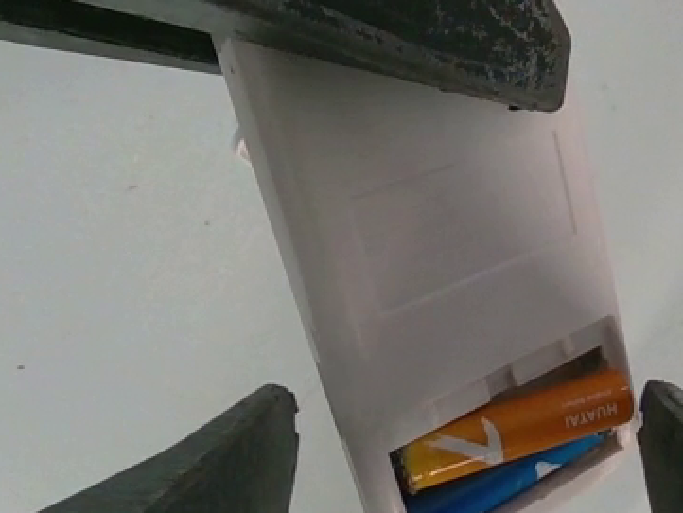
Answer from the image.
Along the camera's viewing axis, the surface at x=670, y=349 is forty-seven centimetres out.
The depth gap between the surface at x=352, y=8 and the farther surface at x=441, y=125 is two centimetres.
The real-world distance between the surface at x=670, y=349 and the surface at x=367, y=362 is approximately forty centimetres.
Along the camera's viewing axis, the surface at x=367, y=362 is twelve centimetres out.
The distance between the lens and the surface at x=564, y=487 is fourteen centimetres.
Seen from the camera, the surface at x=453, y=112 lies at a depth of twelve centimetres.
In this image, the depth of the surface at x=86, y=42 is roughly thirteen centimetres.
